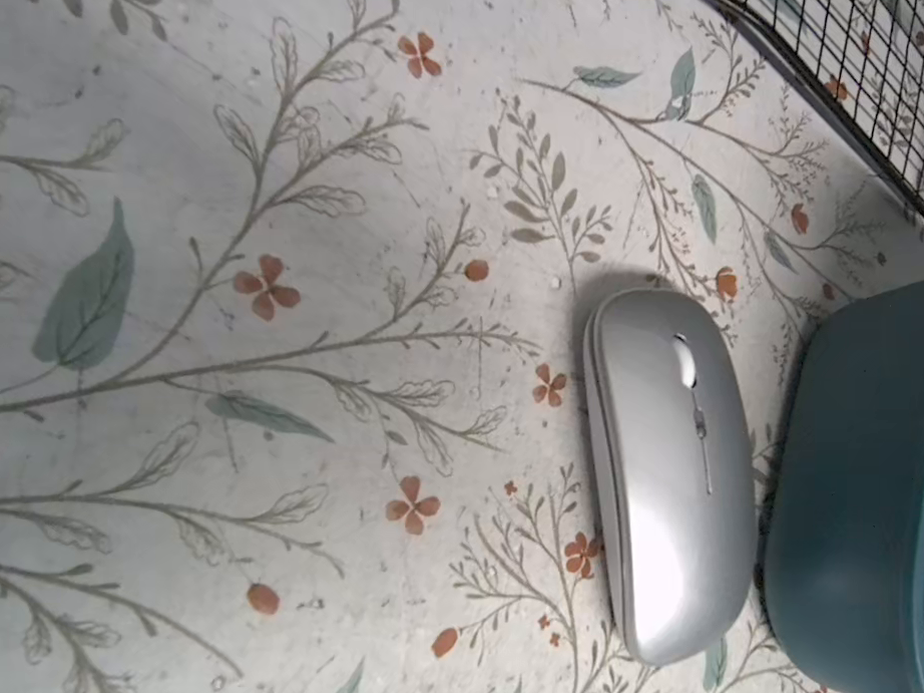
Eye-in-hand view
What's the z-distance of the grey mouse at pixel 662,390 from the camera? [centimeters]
Maybe 19.9cm.
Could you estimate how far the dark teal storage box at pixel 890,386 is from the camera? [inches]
Approximately 8.6in.
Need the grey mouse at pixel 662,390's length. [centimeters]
Around 10.7cm, longest side.
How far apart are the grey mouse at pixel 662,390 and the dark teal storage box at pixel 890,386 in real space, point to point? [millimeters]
roughly 81mm
